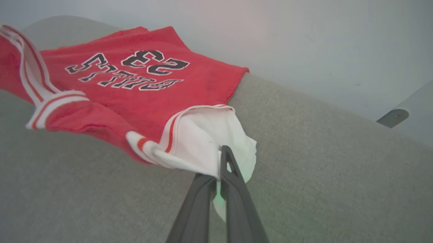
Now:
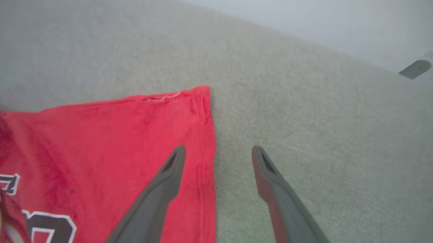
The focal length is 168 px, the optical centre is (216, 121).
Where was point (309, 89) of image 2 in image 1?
[265, 134]
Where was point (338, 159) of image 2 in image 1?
[290, 200]
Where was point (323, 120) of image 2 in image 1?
[277, 163]
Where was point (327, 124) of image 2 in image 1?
[280, 166]
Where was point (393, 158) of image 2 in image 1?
[344, 199]
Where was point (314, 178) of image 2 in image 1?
[267, 218]
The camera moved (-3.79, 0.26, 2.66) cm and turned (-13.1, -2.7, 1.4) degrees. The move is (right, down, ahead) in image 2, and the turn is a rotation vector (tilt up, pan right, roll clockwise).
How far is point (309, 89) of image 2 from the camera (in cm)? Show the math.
Match in image 1: (265, 134)
Lens distortion: small
Without the rotation = (265, 134) rotated by (13.1, 2.7, -1.4) degrees = (274, 94)
Shift in x = 274 − 309 = -35 px
Pixels from centre = 274 − 216 = 58 px
Depth = (focal length × move right − pixels from centre × move ahead) / shift = (168 × (-3.79) − 58 × 2.66) / (-35) = (-636.72 − 154.28) / (-35) = -791 / (-35) = 22.6 cm
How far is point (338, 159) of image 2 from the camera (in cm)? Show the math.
Match in image 1: (290, 200)
Lens distortion: small
Without the rotation = (290, 200) rotated by (13.1, 2.7, -1.4) degrees = (295, 156)
Shift in x = 295 − 338 = -43 px
Pixels from centre = 295 − 216 = 79 px
Depth = (focal length × move right − pixels from centre × move ahead) / shift = (168 × (-3.79) − 79 × 2.66) / (-43) = (-636.72 − 210.14) / (-43) = -846.86 / (-43) = 19.7 cm
